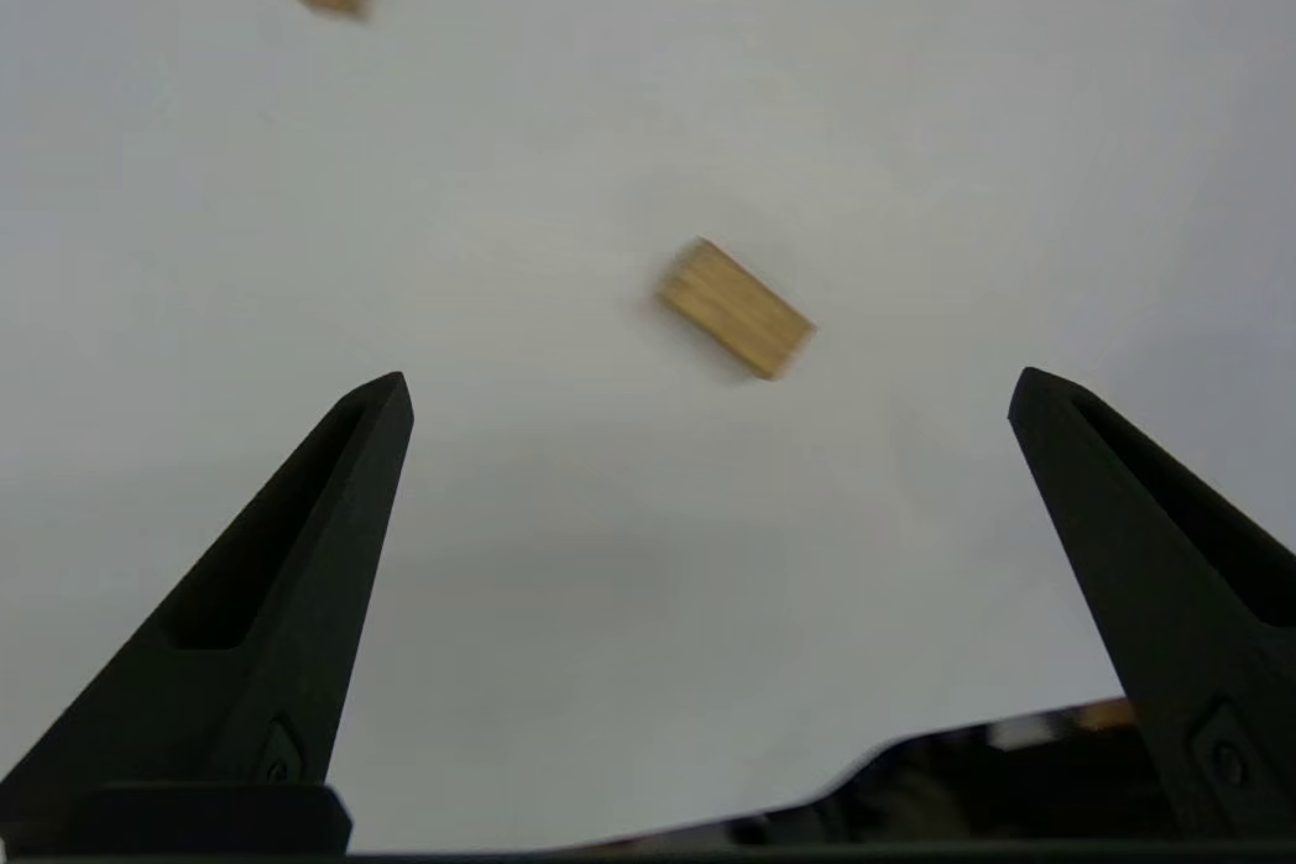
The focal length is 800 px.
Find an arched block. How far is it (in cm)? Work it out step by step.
Pixel: (735, 307)
Edges: (672, 262), (794, 359)
Apparent size = √((794 − 672)² + (359 − 262)²) = 156 px
True size ≈ 6.4 cm
Distance = focal length × true size ÷ apparent size = 800 × 6.4 ÷ 156 = 32.8 cm
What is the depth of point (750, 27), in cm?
34.5
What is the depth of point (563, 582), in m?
0.36
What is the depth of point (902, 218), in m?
0.36
